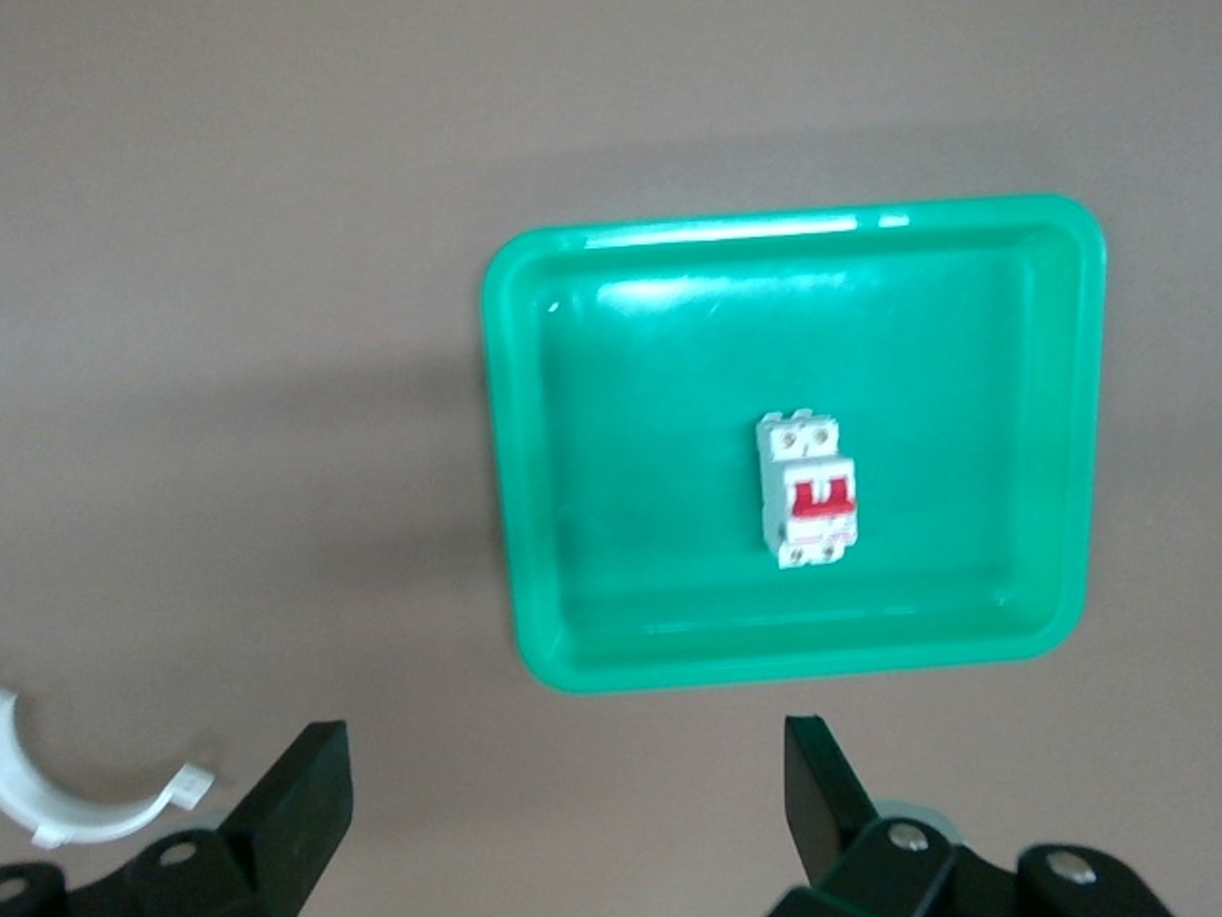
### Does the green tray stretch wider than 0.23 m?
Yes.

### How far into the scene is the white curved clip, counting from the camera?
Approximately 0.460 m.

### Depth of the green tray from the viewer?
Somewhere near 0.419 m.

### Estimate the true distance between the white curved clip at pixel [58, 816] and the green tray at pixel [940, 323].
Close to 0.615 m.

